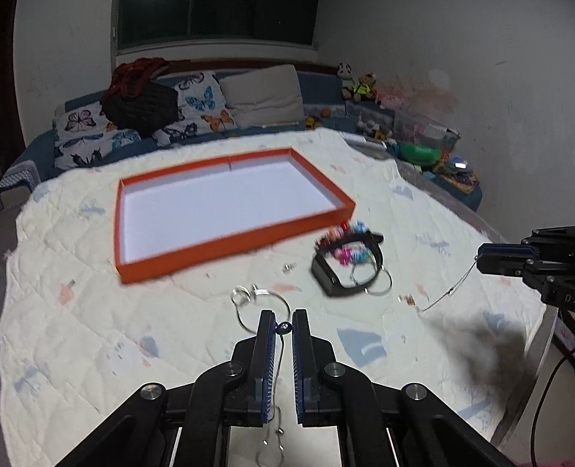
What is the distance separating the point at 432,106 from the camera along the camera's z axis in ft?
5.169

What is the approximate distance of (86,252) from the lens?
0.269m

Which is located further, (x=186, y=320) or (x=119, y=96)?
(x=119, y=96)

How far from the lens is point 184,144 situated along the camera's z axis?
4.416ft

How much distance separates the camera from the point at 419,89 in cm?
160.8

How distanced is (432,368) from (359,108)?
6.803ft

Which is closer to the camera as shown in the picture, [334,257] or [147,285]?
[147,285]

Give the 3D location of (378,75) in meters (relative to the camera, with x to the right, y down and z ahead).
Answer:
(0.767, -1.354, 1.867)

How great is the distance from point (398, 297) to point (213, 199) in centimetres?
27.6

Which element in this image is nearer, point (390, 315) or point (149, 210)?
point (390, 315)

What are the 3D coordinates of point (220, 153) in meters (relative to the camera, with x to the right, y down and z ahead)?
(-0.131, -0.159, 0.494)

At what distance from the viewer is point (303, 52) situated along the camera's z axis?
231.3 cm

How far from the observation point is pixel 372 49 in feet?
5.937

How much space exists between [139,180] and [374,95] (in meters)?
2.120

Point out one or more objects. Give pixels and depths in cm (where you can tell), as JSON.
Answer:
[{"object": "empty orange tray", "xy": [238, 246], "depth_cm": 29.5}, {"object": "cream quilted table", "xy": [70, 337], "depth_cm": 18.2}, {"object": "black wristband", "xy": [343, 281], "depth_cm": 28.0}, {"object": "thin silver necklace", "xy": [272, 444]}]

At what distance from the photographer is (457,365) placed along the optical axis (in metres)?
0.201

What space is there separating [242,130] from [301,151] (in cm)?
116.6

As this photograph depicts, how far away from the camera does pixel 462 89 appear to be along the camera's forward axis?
4.357 feet
